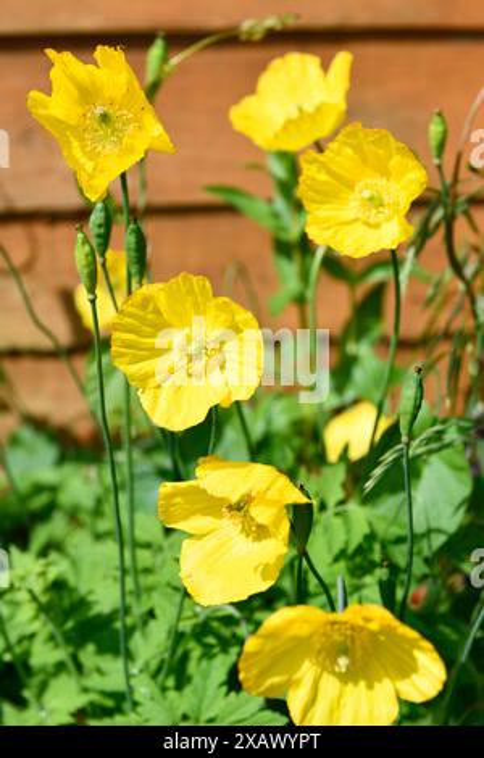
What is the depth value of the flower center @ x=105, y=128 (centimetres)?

around 61.4 centimeters

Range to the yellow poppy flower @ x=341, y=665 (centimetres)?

around 58.0 centimeters

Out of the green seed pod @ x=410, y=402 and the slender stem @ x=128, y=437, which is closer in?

the green seed pod

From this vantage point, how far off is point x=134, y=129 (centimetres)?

around 61.3 centimeters

